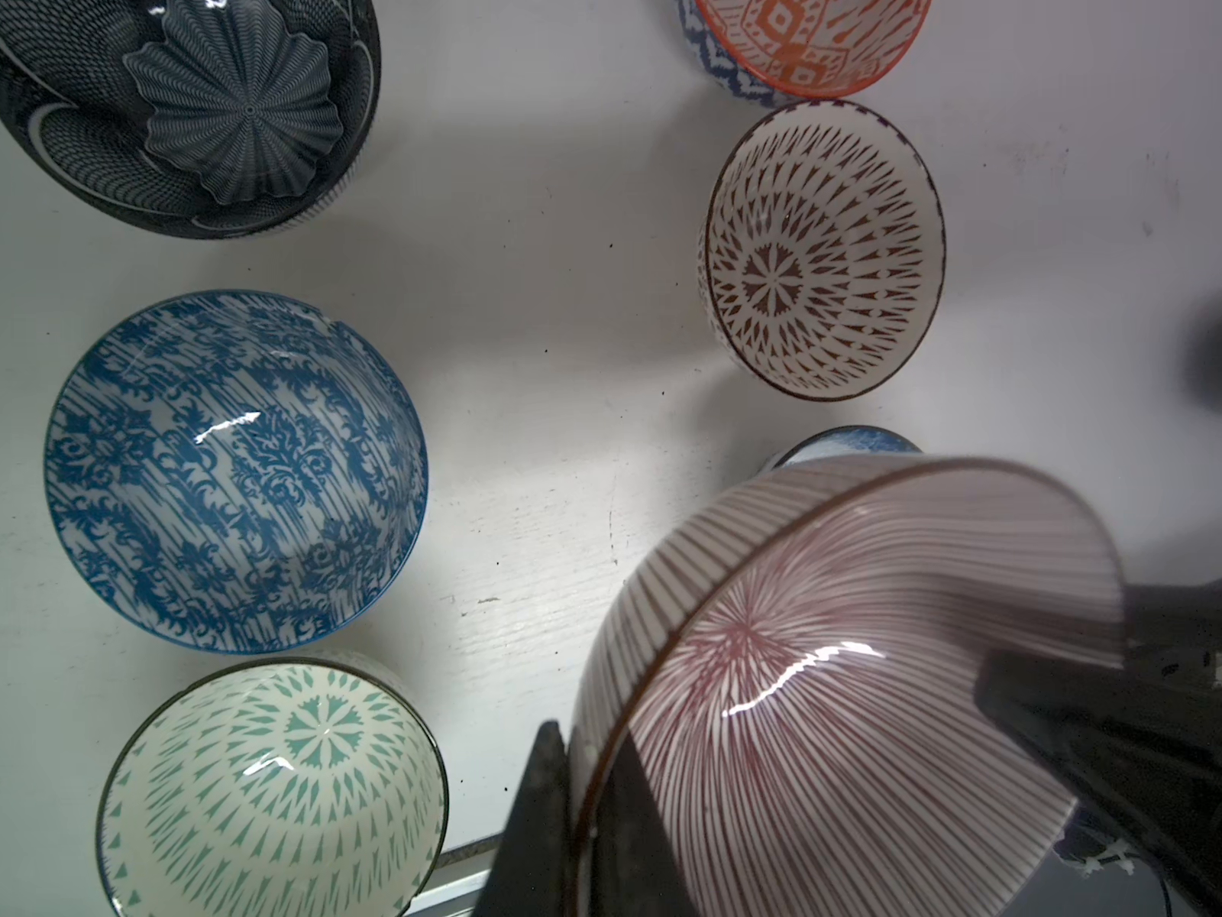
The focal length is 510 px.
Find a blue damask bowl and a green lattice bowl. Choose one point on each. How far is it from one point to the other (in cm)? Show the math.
Blue damask bowl: pixel (238, 469), depth ≈ 21.6 cm
Green lattice bowl: pixel (274, 804), depth ≈ 23.6 cm
Gap across the image ≈ 14.5 cm
Depth gap = 23.6 − 21.6 = 2.0 cm
Distance = √(gap across the image² + depth gap²) = √(14.5² + 2.0²) = 14.6 cm
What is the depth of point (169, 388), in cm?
19.2
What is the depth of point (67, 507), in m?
0.167
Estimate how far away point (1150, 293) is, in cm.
32.6
